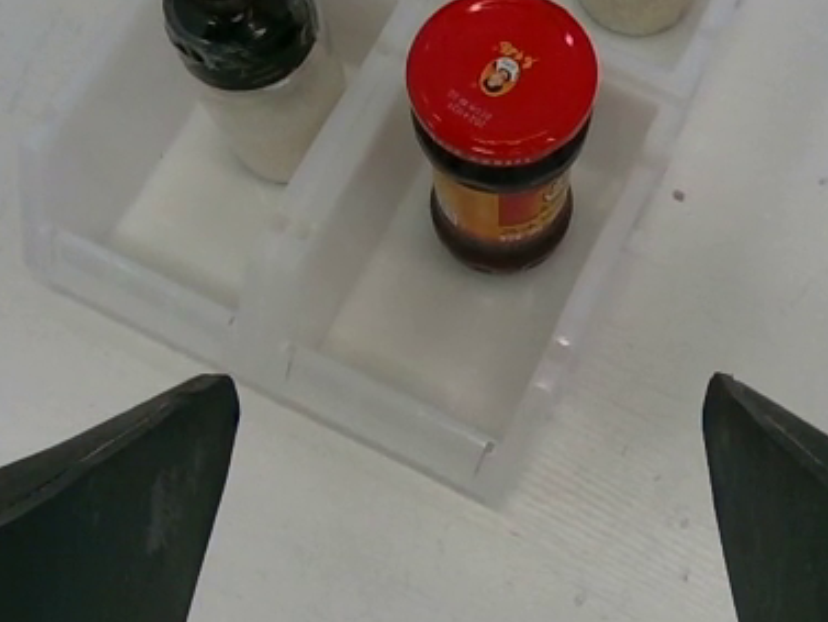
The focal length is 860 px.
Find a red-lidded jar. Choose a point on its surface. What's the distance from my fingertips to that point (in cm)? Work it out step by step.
Where the fingertips would meet: pixel (467, 399), depth: about 14.9 cm
Red-lidded jar: pixel (499, 64), depth: about 29.5 cm
Ahead = object depth - fingertip depth = 29.5 - 14.9 = 14.6 cm
Right of the fingertips: about 0.5 cm
Down from the fingertips: about -9.8 cm
Distance = sqrt(ahead^2 + right^2 + down^2) = sqrt(14.6^2 + 0.5^2 + (-9.8)^2) = 17.6 cm
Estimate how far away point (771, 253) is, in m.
0.421
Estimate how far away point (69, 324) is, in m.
0.411
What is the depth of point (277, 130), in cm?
37.7
